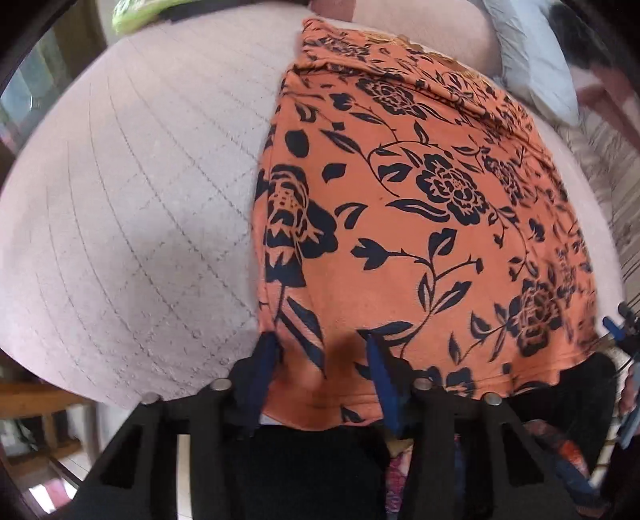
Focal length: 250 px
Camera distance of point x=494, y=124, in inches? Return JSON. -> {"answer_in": 8.4}
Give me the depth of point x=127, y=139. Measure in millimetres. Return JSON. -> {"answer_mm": 145}
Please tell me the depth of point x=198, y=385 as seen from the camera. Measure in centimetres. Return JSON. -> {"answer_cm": 10.8}
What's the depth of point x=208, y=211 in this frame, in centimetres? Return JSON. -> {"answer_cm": 13.4}
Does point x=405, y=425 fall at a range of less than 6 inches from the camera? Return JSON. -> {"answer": true}
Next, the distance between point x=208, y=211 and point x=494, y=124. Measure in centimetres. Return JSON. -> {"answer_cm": 34.2}
